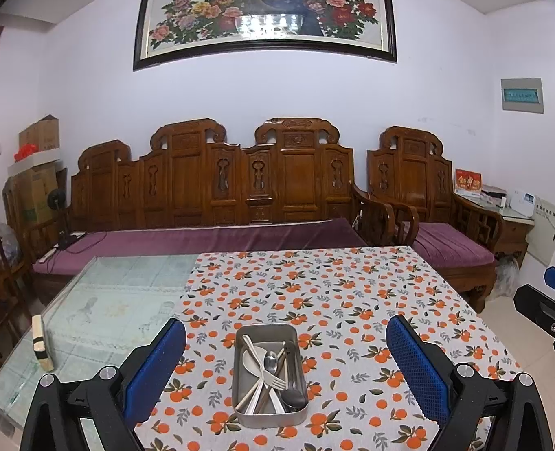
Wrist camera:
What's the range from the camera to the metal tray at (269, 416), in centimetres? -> Approximately 29.4 cm.
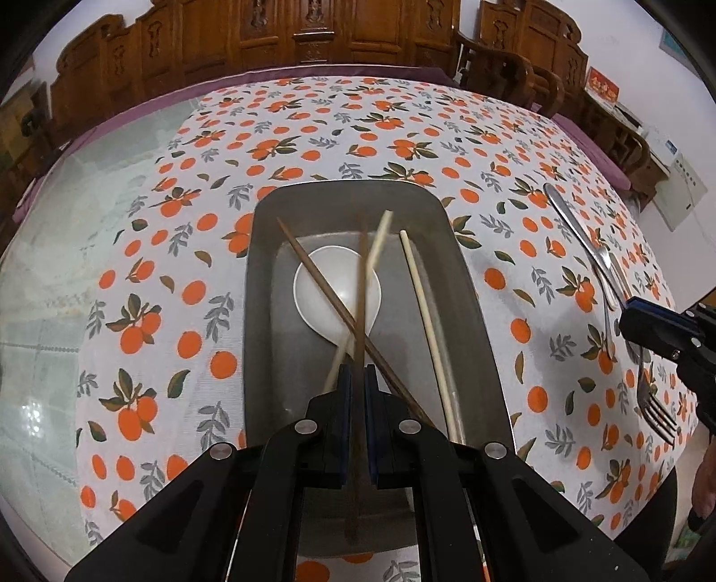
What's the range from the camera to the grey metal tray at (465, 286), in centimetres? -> Approximately 15.2 cm.
